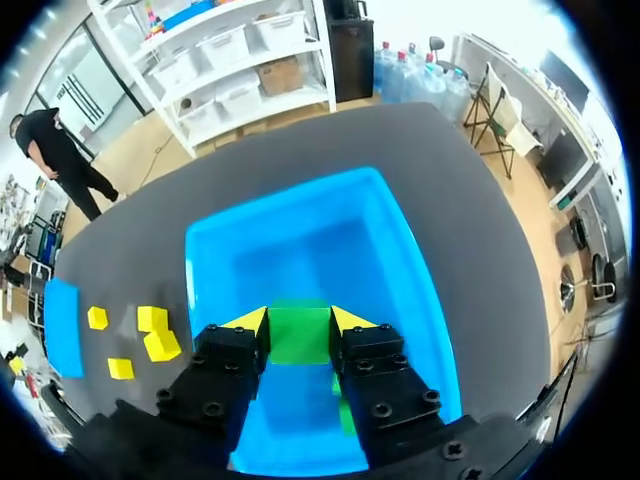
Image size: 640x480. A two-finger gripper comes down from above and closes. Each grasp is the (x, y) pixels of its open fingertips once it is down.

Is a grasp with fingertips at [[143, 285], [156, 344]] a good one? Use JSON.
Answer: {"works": false, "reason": "finger_hits_object"}

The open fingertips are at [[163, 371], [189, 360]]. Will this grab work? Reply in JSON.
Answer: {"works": false, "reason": "slips"}

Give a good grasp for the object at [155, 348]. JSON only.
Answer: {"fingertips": [[153, 302], [172, 365]]}

